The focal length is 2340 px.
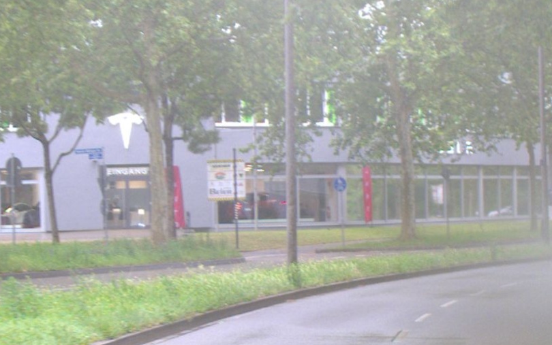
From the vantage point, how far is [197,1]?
6563 centimetres

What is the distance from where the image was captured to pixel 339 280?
48600 mm

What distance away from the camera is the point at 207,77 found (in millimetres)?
70880

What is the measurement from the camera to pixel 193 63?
73961 millimetres

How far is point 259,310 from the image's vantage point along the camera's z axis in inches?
1509

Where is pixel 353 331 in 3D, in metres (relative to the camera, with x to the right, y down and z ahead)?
(1.10, 2.26, 33.37)

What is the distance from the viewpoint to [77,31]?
58.7 meters

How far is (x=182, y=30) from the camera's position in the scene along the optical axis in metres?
65.1

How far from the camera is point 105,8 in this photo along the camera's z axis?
60.3m

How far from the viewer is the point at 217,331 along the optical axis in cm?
3311
